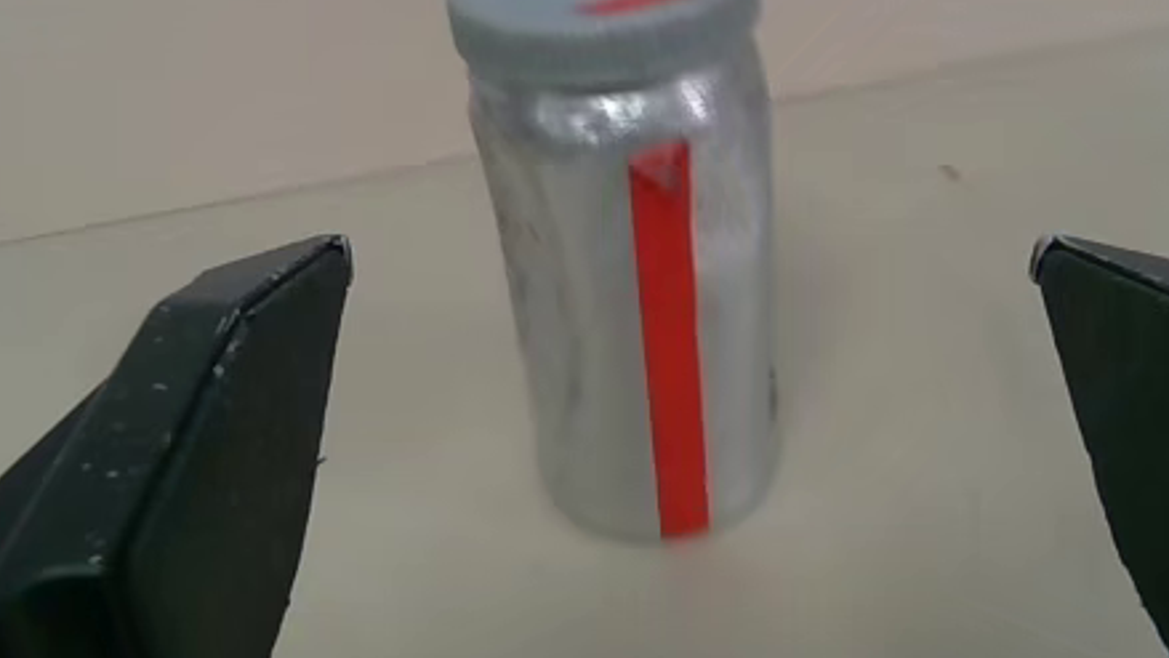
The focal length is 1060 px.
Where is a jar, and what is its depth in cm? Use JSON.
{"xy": [635, 291], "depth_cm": 17.7}
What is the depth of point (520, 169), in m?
0.172
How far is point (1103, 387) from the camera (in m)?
0.091
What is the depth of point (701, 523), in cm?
20.0
